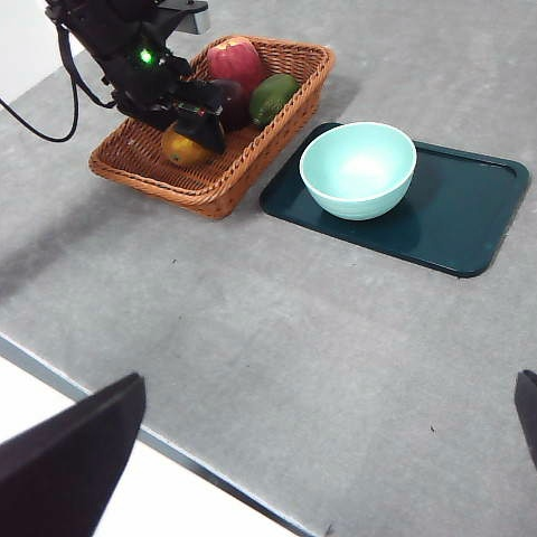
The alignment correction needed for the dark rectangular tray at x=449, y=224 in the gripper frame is 12.2 cm right and 7.5 cm down.
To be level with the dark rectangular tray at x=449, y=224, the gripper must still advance 39.5 cm.
